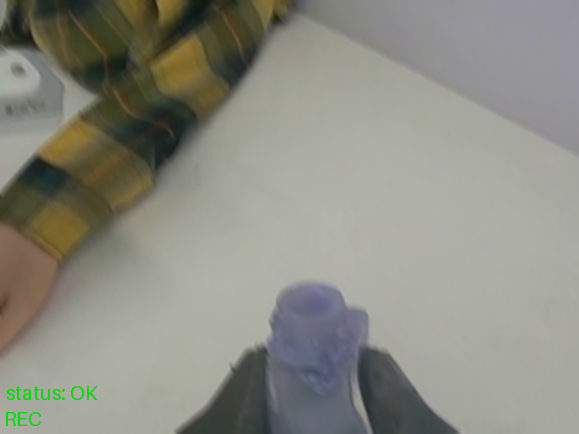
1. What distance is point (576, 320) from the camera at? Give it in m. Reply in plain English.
Approximately 0.468 m.
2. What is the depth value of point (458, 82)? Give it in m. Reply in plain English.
It's roughly 0.640 m from the lens.
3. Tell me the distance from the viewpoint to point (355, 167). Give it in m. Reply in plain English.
I'd estimate 0.591 m.
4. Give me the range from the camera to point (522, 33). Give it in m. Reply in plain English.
Estimated at 0.561 m.
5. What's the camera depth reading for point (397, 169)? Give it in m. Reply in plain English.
0.585 m.
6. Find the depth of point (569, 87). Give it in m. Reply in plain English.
It's roughly 0.554 m from the lens.
